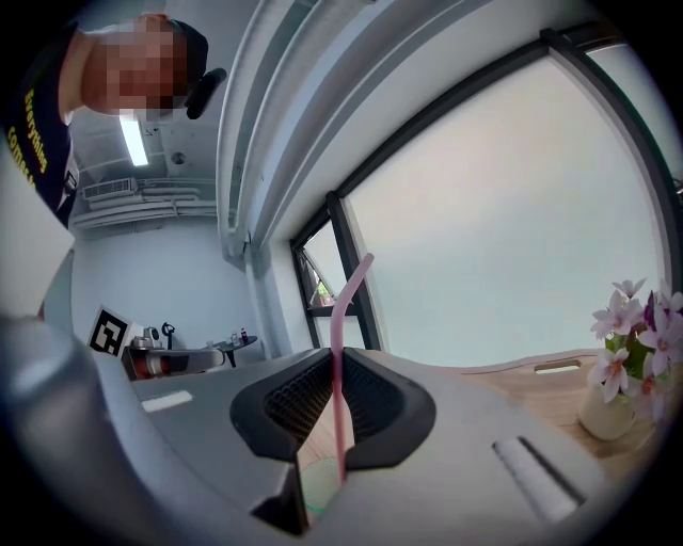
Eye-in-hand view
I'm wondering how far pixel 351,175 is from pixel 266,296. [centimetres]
~192.4 centimetres

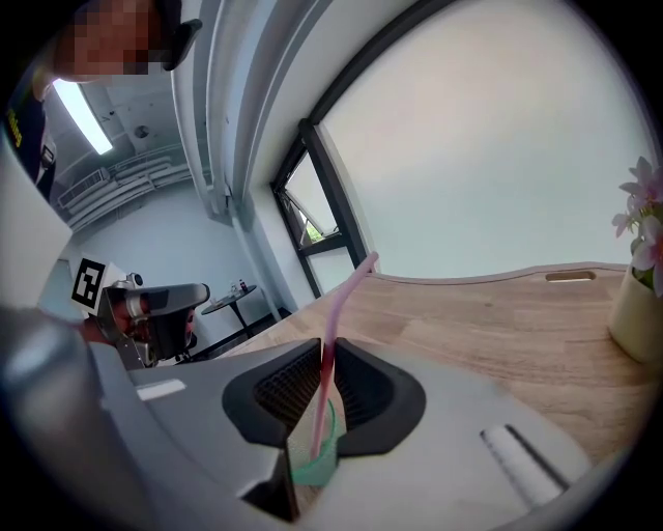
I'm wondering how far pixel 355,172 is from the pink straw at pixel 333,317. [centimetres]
~98.0 centimetres

